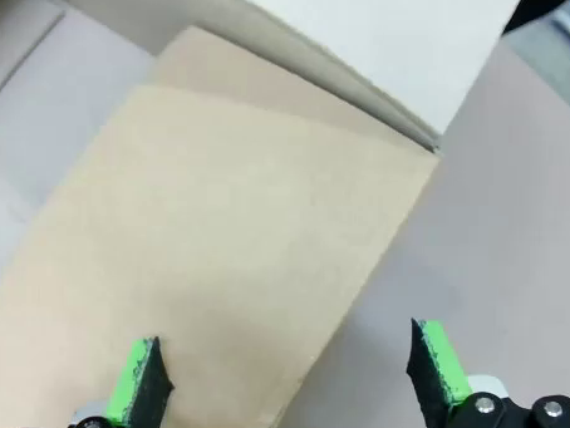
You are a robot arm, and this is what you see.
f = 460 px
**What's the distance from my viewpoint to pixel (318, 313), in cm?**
15.0 cm

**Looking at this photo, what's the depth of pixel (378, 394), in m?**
0.247 m

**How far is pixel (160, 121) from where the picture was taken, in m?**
0.171 m

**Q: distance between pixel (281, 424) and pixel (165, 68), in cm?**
19.4 cm

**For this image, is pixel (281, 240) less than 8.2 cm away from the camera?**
No

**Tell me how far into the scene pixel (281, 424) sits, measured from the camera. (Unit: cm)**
23.5 cm

